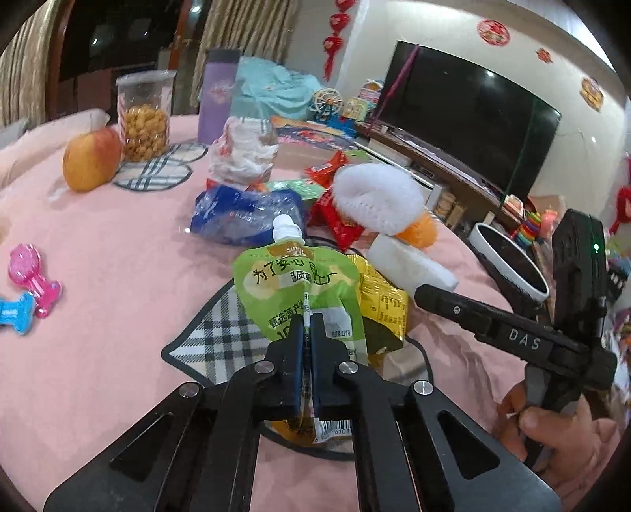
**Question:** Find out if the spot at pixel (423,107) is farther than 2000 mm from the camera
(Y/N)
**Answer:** N.

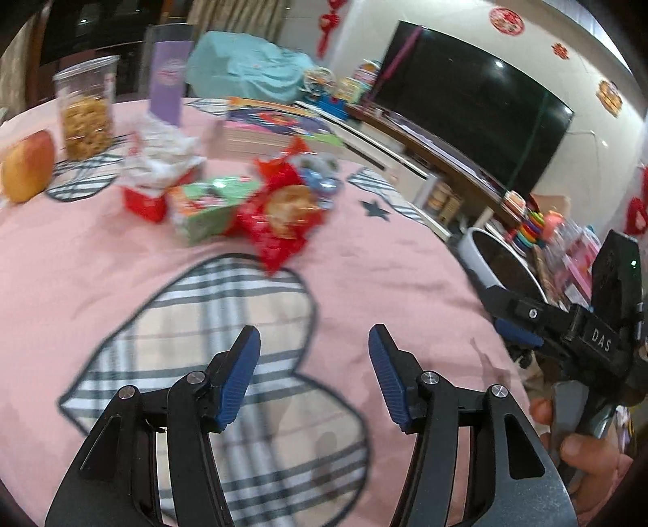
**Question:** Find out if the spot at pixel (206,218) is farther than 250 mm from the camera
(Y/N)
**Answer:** N.

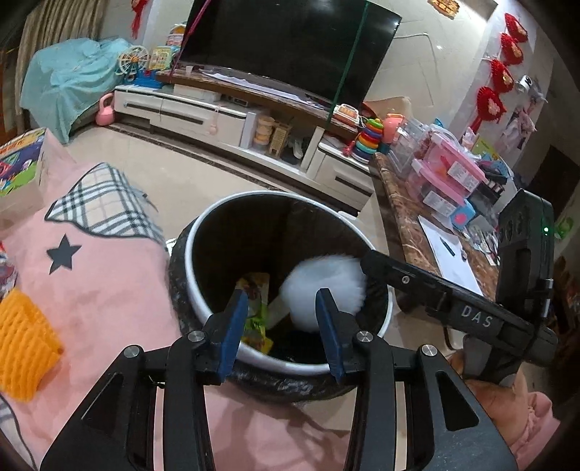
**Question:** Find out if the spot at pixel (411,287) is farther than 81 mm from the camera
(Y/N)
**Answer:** Y.

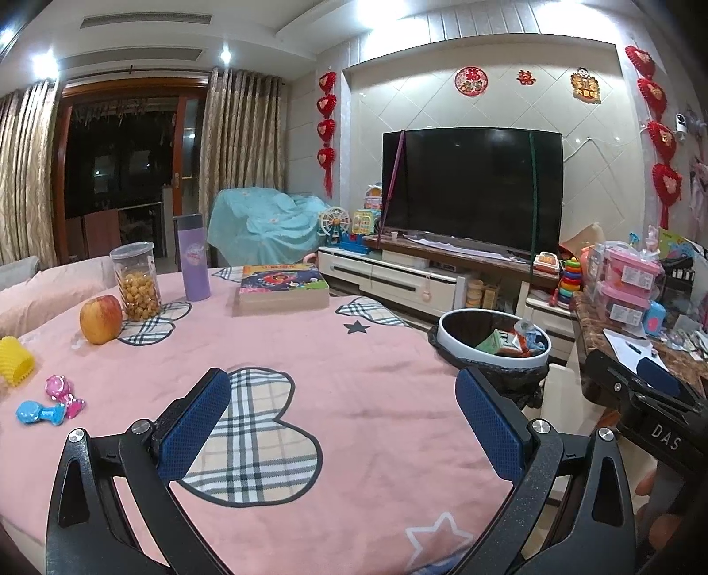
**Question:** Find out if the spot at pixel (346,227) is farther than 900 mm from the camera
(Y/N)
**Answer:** Y.

